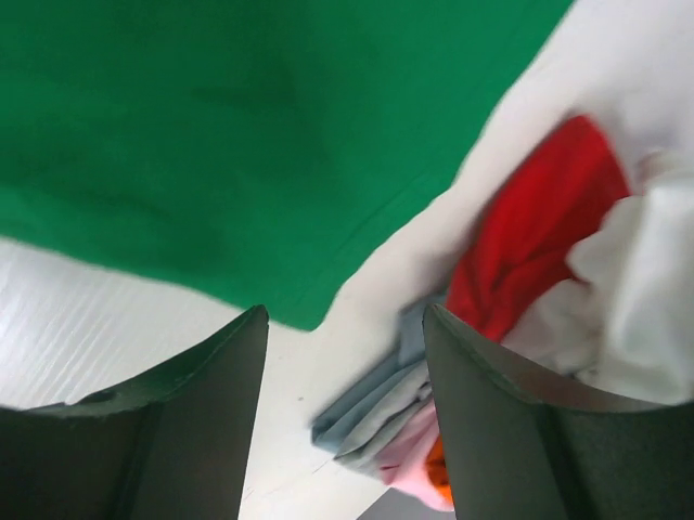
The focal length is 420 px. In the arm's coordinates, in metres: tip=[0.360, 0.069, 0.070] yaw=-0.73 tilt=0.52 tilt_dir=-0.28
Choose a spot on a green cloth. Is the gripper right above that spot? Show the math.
Green cloth: pixel (228, 148)
Spot straight below the gripper: (290, 239)
Gap right in the image ≈ -0.019 m
Gap up in the image ≈ 0.046 m
Image right, in the arm's axes = (cos(yaw), sin(yaw)) = (cos(-0.73), sin(-0.73)) = (0.745, -0.667)
Image up, in the arm's axes = (-sin(yaw), cos(yaw)) = (0.667, 0.745)
Move = gap right * image right + gap up * image up = -0.019 * (0.745, -0.667) + 0.046 * (0.667, 0.745) = (0.017, 0.047) m
Goal = tip + move = (0.360, 0.069) + (0.017, 0.047) = (0.377, 0.116) m
Distance to move = sqrt(0.017^2 + 0.047^2) = 0.050 m
Lined up (within 0.02 m)? 0.050 >= 0.02, so no
